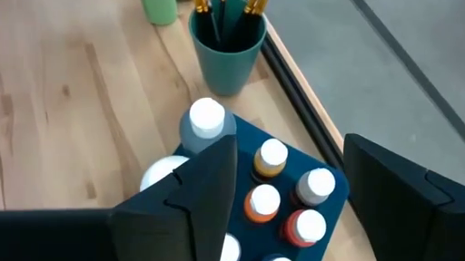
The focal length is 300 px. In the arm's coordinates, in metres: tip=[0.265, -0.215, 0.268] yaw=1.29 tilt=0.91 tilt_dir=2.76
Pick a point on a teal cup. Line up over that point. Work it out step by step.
Teal cup: pixel (225, 66)
Spot straight below the gripper: (248, 238)
Error right in the image ≈ -0.038 m
Error up in the image ≈ 0.166 m
Image right, in the arm's axes = (cos(yaw), sin(yaw)) = (cos(1.29), sin(1.29)) = (0.277, 0.961)
Image up, in the arm's axes = (-sin(yaw), cos(yaw)) = (-0.961, 0.277)
Move = error right · image right + error up · image up = -0.038 · (0.277, 0.961) + 0.166 · (-0.961, 0.277) = (-0.170, 0.009) m
New position = tip + move = (0.265, -0.215) + (-0.170, 0.009) = (0.095, -0.206) m
Distance to move = √((-0.170)² + 0.009²) = 0.170 m
Lined up before moving (within 0.02 m)? 0.170 ≥ 0.02, so no
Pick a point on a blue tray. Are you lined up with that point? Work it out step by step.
Blue tray: pixel (257, 236)
Spot straight below the gripper: (248, 238)
Error right in the image ≈ 0.011 m
Error up in the image ≈ 0.003 m
Image right, in the arm's axes = (cos(yaw), sin(yaw)) = (cos(1.29), sin(1.29)) = (0.277, 0.961)
Image up, in the arm's axes = (-sin(yaw), cos(yaw)) = (-0.961, 0.277)
Move = error right · image right + error up · image up = 0.011 · (0.277, 0.961) + 0.003 · (-0.961, 0.277) = (0.000, 0.011) m
New position = tip + move = (0.265, -0.215) + (0.000, 0.011) = (0.265, -0.204) m
Distance to move = √(0.000² + 0.011²) = 0.011 m
Lined up (within 0.02 m)? 0.011 < 0.02, so yes
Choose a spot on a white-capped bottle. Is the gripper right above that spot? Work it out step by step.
White-capped bottle: pixel (316, 184)
Spot straight below the gripper: (248, 238)
Error right in the image ≈ 0.058 m
Error up in the image ≈ 0.038 m
Image right, in the arm's axes = (cos(yaw), sin(yaw)) = (cos(1.29), sin(1.29)) = (0.277, 0.961)
Image up, in the arm's axes = (-sin(yaw), cos(yaw)) = (-0.961, 0.277)
Move = error right · image right + error up · image up = 0.058 · (0.277, 0.961) + 0.038 · (-0.961, 0.277) = (-0.020, 0.066) m
New position = tip + move = (0.265, -0.215) + (-0.020, 0.066) = (0.245, -0.149) m
Distance to move = √((-0.020)² + 0.066²) = 0.069 m
Lined up (within 0.02 m)? 0.069 ≥ 0.02, so no
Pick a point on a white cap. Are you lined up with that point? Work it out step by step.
White cap: pixel (207, 111)
Spot straight below the gripper: (248, 238)
Error right in the image ≈ -0.046 m
Error up in the image ≈ 0.073 m
Image right, in the arm's axes = (cos(yaw), sin(yaw)) = (cos(1.29), sin(1.29)) = (0.277, 0.961)
Image up, in the arm's axes = (-sin(yaw), cos(yaw)) = (-0.961, 0.277)
Move = error right · image right + error up · image up = -0.046 · (0.277, 0.961) + 0.073 · (-0.961, 0.277) = (-0.083, -0.024) m
New position = tip + move = (0.265, -0.215) + (-0.083, -0.024) = (0.182, -0.239) m
Distance to move = √((-0.083)² + (-0.024)²) = 0.086 m
Lined up (within 0.02 m)? 0.086 ≥ 0.02, so no
